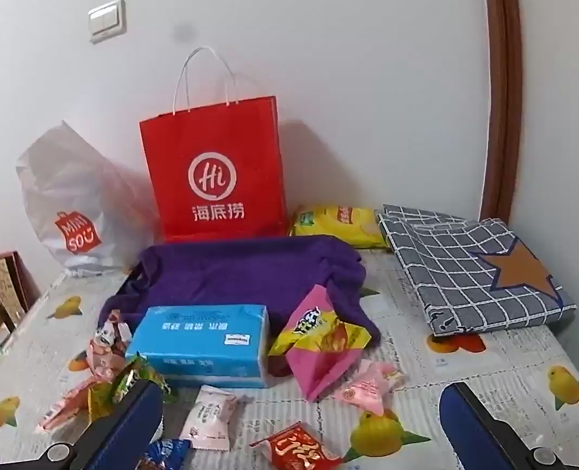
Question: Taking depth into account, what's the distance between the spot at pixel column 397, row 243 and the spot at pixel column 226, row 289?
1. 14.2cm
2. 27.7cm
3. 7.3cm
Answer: 2

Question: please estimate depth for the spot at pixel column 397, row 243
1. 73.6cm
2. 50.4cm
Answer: 2

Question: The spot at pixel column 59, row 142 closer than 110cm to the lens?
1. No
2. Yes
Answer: 2

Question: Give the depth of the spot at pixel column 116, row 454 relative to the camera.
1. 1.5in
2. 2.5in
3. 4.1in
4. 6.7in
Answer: 2

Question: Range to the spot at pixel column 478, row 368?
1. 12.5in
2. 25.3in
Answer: 1

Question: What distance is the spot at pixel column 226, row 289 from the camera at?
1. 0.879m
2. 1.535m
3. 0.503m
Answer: 3

